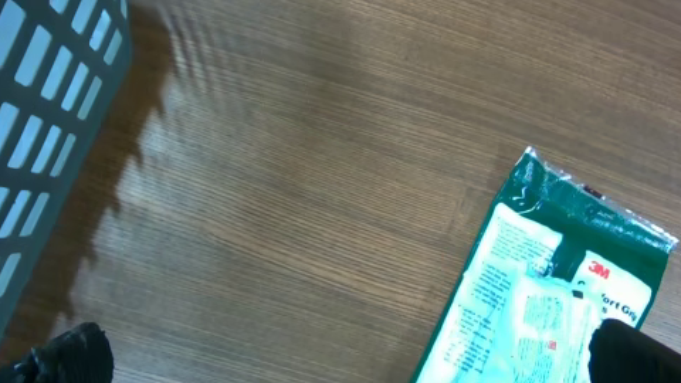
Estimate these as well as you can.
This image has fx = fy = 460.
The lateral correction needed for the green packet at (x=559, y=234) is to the right.
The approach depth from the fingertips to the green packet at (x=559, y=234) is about 0.204 m.
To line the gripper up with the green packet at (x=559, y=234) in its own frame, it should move 0.147 m right and 0.101 m down.
